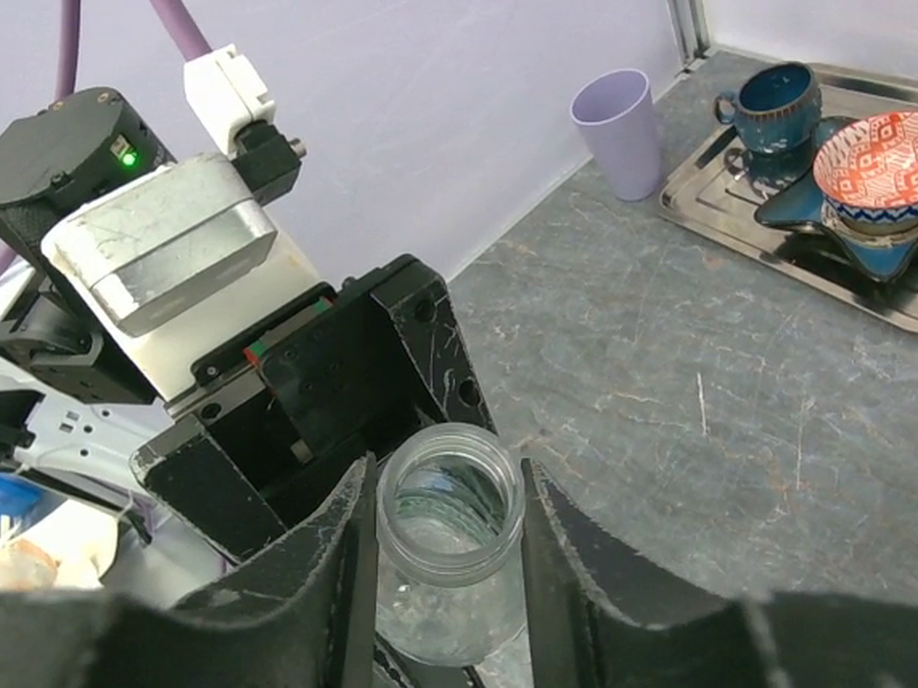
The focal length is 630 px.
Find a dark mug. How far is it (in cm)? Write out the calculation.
Location: (775, 111)
Opposite edges: (753, 75), (793, 147)
Span in the image = sqrt((793 - 753)^2 + (147 - 75)^2) = 82 px
True span ≈ 9.0 cm
Depth = focal length * true span / span in the image = 630 * 9.0 / 82 = 69.1 cm
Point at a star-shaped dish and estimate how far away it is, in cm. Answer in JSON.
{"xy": [799, 209], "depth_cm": 60.0}
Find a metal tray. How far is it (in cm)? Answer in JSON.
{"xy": [711, 196], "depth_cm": 70.4}
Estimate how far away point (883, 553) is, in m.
0.454
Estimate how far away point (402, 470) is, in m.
0.153
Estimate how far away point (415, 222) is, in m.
0.844
